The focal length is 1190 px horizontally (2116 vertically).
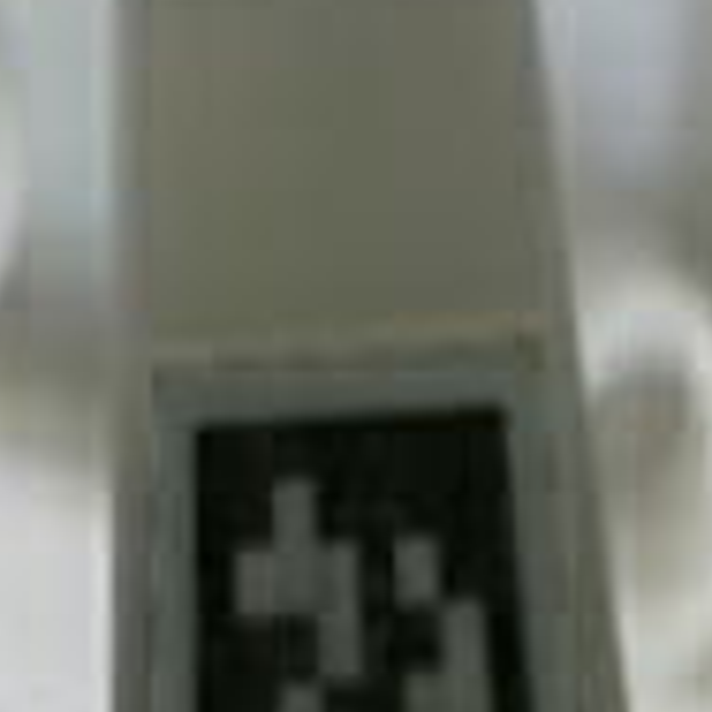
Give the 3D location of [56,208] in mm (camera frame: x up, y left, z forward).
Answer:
(14, 50, 197)

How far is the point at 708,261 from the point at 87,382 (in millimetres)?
104

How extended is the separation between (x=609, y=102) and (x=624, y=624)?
0.047m

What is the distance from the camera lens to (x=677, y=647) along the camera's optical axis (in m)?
0.181

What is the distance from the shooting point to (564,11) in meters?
0.193

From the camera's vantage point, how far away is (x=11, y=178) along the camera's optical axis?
0.187 meters

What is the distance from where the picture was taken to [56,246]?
19.8 centimetres

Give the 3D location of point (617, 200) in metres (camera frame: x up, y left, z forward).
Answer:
(0.014, -0.043, 0.198)

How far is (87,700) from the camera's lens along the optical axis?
183 mm

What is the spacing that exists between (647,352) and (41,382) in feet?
0.324

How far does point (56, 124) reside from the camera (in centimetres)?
19.4

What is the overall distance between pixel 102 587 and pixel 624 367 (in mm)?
83

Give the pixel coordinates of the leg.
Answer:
[337,374]

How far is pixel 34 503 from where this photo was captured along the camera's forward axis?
178mm

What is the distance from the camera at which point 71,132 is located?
7.66 inches
